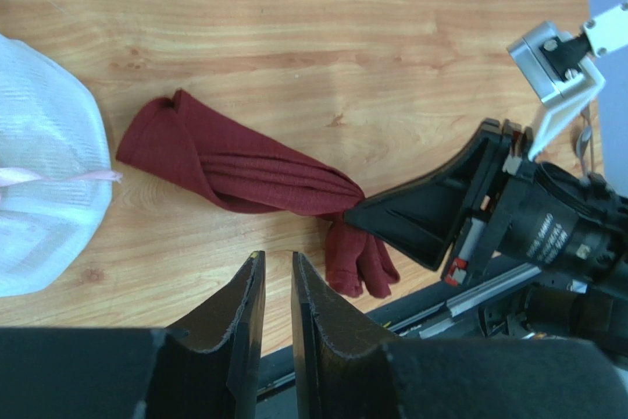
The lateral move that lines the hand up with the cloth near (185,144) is 2.6 inches to the left.
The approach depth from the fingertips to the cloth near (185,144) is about 4.9 inches.
